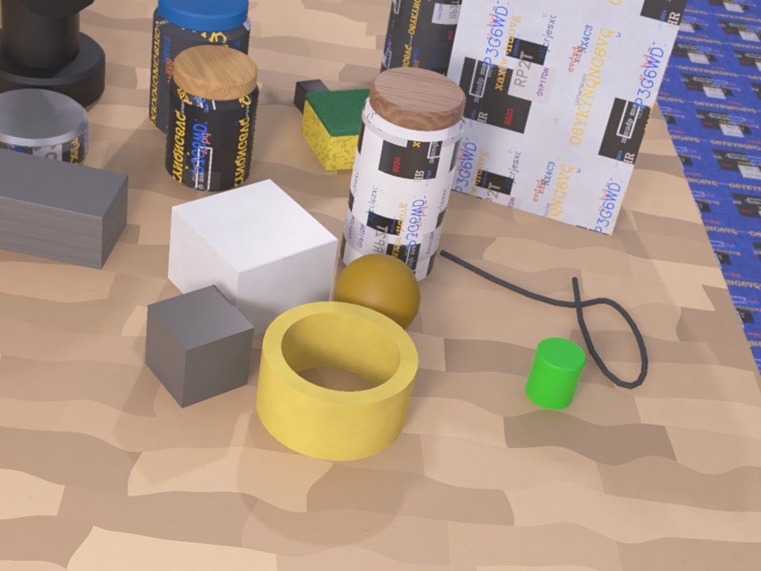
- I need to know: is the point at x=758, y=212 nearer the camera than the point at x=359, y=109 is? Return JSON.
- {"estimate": false}
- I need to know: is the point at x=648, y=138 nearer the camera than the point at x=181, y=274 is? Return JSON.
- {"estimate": false}
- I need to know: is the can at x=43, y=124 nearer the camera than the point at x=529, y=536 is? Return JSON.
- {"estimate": false}
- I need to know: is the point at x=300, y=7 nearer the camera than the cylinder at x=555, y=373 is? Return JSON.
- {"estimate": false}
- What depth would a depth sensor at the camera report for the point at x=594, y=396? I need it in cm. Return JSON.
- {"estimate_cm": 85}
